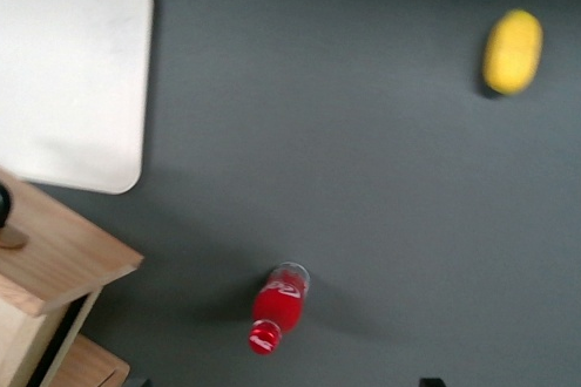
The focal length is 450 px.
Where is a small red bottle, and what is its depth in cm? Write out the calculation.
Pixel: (278, 303)
Endpoints: (255, 302), (300, 315)
Size in pixels = √((300 − 255)² + (315 − 302)²) = 47 px
True size ≈ 5.1 cm
Distance = focal length × true size ÷ size in pixels = 450 × 5.1 ÷ 47 = 48.8 cm
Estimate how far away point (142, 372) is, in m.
0.659
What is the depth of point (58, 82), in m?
0.579
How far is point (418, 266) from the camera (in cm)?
59.7
